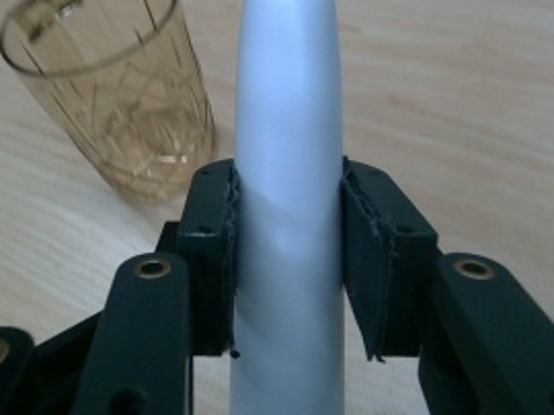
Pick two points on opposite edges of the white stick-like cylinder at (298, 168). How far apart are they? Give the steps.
True span ≈ 2.2 cm
Endpoints: (239, 168), (341, 168)
Apparent span = 341 − 239 = 102 px
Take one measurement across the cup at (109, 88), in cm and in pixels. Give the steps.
True span ≈ 6.8 cm
Endpoints: (62, 126), (186, 28)
Apparent span = √((186 − 62)² + (126 − 28)²) = 158 px
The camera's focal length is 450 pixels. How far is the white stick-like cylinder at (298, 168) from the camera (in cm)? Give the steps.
Distance from the camera = focal length × true span ÷ apparent span = 450 × 2.2 ÷ 102 = 9.7 cm
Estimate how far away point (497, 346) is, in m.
0.054
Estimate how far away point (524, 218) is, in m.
0.209
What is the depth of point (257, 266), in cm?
9.1
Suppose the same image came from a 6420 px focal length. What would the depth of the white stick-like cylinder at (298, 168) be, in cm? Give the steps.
Distance from the camera = focal length × true span ÷ apparent span = 6420 × 2.2 ÷ 102 = 138.5 cm
